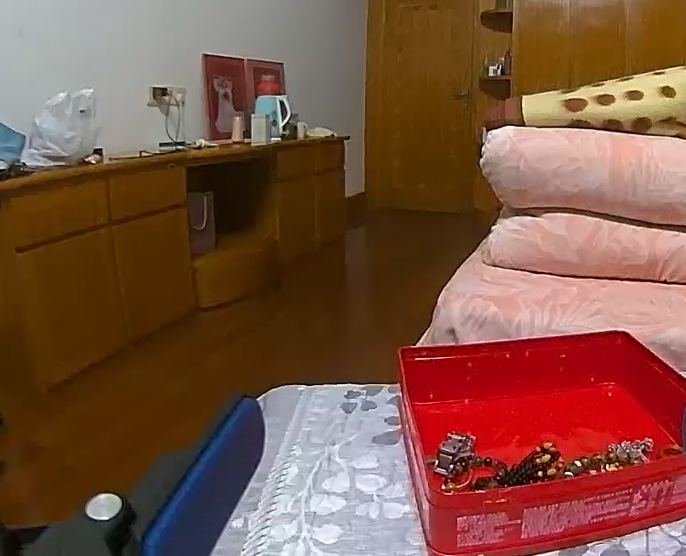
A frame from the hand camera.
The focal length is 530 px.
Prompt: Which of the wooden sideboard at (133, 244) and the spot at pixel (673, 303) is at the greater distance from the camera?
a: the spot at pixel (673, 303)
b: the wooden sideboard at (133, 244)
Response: b

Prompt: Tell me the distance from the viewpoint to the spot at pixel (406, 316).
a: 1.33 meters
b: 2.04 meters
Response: b

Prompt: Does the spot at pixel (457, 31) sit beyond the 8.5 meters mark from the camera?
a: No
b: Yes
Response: a

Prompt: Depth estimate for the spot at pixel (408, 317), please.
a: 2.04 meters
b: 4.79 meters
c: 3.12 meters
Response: a

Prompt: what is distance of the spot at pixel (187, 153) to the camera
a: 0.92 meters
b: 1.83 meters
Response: b

